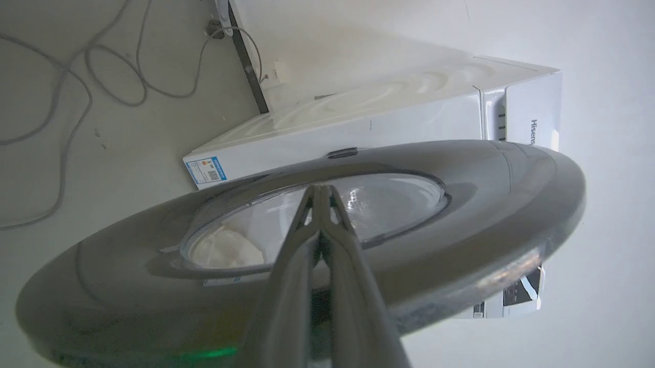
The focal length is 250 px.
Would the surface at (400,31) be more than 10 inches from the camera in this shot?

yes

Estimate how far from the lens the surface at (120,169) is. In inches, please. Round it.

22

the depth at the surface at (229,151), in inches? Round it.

26

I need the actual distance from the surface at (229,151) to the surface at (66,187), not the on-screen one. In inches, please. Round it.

13

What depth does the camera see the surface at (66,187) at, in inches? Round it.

18

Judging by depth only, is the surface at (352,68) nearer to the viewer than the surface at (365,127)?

no

